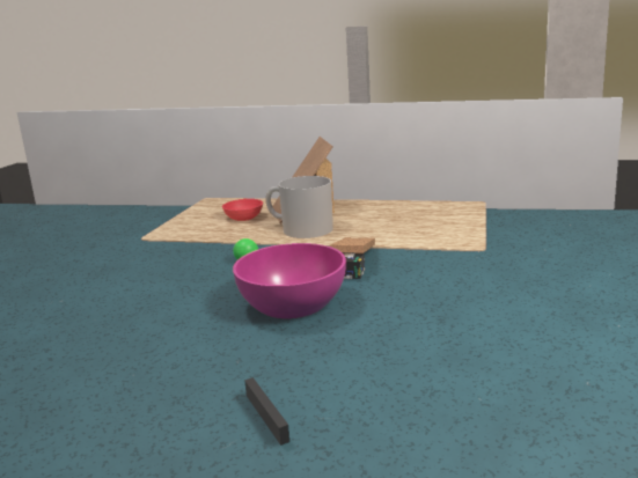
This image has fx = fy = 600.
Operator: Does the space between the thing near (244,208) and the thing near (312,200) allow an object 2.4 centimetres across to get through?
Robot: Yes.
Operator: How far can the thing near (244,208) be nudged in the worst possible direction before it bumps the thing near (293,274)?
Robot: About 29.5 centimetres.
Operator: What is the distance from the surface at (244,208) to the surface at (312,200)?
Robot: About 22.9 centimetres.
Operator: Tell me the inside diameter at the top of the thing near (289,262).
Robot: About 14.2 centimetres.
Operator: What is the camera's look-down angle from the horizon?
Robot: About 20 degrees.
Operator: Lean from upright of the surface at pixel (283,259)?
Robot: About 16 degrees.
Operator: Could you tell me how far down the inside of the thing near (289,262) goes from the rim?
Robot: About 5.7 centimetres.
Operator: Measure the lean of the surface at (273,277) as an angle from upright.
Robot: About 35 degrees.
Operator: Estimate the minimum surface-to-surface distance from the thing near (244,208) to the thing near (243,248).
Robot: About 17.4 centimetres.
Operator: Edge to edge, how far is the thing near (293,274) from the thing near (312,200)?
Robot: About 17.6 centimetres.
